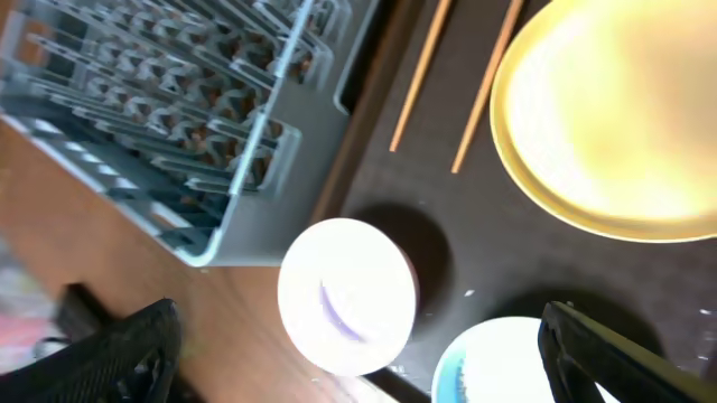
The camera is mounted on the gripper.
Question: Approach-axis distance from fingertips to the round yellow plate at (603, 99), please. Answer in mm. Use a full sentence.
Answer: The remaining forward travel before the fingers are even with the round yellow plate at (603, 99) is 188 millimeters.

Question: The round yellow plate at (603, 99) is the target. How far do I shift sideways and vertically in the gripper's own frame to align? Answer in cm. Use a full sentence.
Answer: To center the round yellow plate at (603, 99) on the tool axis, the gripper moves 17.2 centimeters to the right and 3.1 centimeters up.

